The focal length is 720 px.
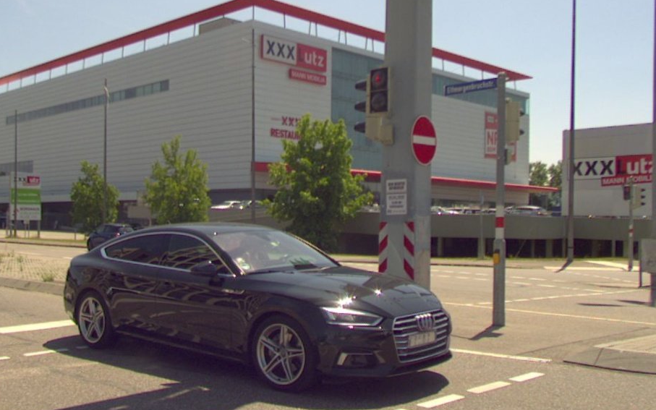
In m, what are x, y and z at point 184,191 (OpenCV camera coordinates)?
(-9.88, -0.89, 48.57)

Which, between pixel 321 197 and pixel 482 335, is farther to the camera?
pixel 321 197

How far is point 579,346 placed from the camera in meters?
8.94

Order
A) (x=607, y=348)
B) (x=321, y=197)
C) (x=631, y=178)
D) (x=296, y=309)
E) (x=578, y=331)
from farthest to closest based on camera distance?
(x=321, y=197), (x=631, y=178), (x=578, y=331), (x=607, y=348), (x=296, y=309)

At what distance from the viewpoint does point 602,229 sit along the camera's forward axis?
4560 cm

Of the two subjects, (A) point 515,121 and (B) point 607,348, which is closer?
(B) point 607,348

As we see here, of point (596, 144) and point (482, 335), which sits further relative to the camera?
point (596, 144)

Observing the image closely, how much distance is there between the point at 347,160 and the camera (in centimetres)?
4038

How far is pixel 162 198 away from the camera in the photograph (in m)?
49.9

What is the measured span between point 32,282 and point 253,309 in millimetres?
9575

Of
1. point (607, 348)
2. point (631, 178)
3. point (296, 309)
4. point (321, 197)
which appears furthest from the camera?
point (321, 197)

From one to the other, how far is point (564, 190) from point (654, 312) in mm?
25404

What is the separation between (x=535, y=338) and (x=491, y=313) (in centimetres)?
284

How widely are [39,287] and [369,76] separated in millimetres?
8210

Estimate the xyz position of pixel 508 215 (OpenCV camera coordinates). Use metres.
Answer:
(2.46, 0.14, 10.58)

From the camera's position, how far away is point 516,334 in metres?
9.78

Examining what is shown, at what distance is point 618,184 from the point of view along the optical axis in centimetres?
3665

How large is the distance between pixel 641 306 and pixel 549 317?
11.8ft

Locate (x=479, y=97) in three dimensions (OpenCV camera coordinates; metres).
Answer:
(2.18, -1.53, 11.07)

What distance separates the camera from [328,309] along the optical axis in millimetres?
6032

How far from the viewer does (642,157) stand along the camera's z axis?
118 feet

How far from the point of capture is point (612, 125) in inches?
1450

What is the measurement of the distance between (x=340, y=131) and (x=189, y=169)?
46.5ft
